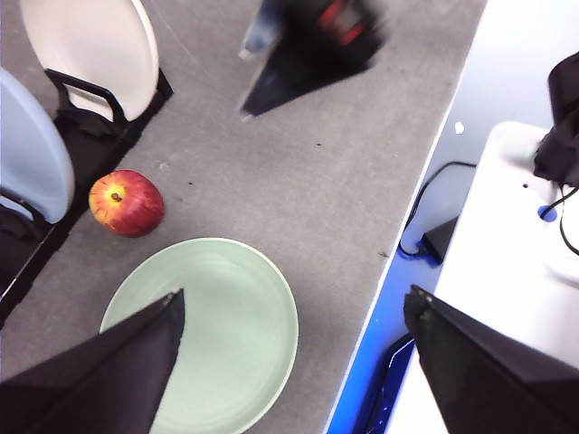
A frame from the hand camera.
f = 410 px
[request] How is the apple positioned relative to the camera? Give its x, y, z in cm, where the axes are x right, y up, z backward.
[reply] (-17.9, 1.5, -43.3)
